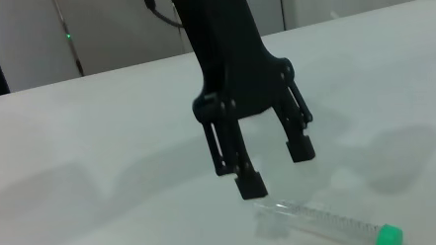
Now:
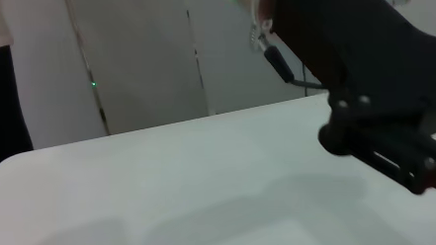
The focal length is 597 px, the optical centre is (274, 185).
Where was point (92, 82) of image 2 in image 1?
[67, 34]
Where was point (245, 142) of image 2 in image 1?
hidden
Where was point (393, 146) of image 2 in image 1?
moved
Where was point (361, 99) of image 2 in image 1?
moved
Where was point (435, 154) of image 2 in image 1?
moved
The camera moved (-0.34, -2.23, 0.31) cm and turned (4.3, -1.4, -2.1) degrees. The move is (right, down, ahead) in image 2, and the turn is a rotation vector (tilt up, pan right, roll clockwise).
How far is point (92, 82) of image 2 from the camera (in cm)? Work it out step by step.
Match in image 1: (67, 34)
Lens distortion: small
Corrected for the turn = (67, 34) rotated by (-4.3, 1.4, 2.1) degrees = (91, 75)
Shift in y = 75 − 82 = -7 px, too small to triangulate
Depth by eye ≈ 183.3 cm
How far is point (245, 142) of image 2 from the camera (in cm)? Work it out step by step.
Match in image 1: hidden, so can't triangulate
Depth by eye ≈ 69.6 cm
